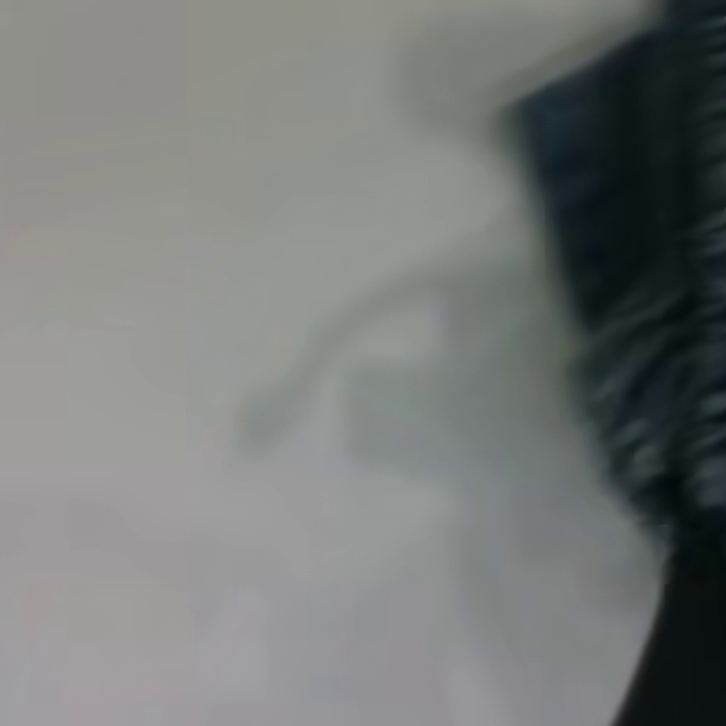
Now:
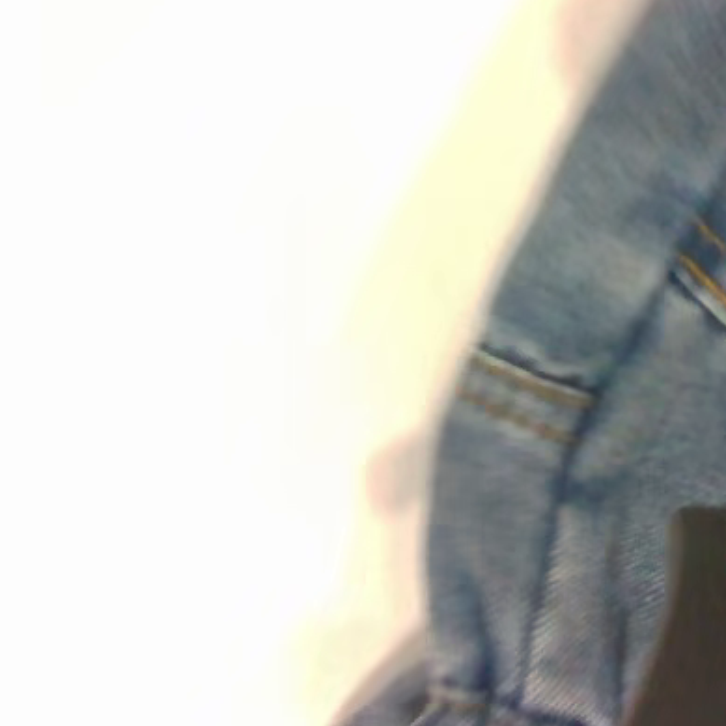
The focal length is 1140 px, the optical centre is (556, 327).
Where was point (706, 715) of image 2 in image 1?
on the gripper
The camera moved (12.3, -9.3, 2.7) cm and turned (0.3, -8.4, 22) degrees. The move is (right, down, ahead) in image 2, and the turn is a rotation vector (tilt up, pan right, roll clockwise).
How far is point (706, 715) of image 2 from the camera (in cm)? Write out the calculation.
Match in image 1: it moves with the camera, so can't triangulate
Estimated depth ≈ 8.7 cm
